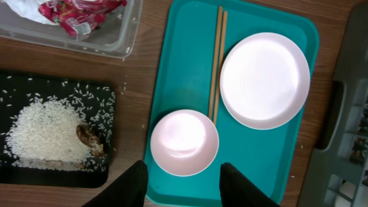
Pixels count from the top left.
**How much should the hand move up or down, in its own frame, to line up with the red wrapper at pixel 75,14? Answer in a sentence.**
In the eye-in-hand camera, the up/down gap between the gripper's aim and the red wrapper at pixel 75,14 is 7.1 cm up.

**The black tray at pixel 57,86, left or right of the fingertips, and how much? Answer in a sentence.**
The side-to-side move that centers the gripper on the black tray at pixel 57,86 is 22.7 cm to the left.

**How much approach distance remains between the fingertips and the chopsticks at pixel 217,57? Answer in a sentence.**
In the pointing direction, the distance still to close between the jaws and the chopsticks at pixel 217,57 is 29.4 cm.

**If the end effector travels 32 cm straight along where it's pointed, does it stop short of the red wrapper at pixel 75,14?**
Nope.

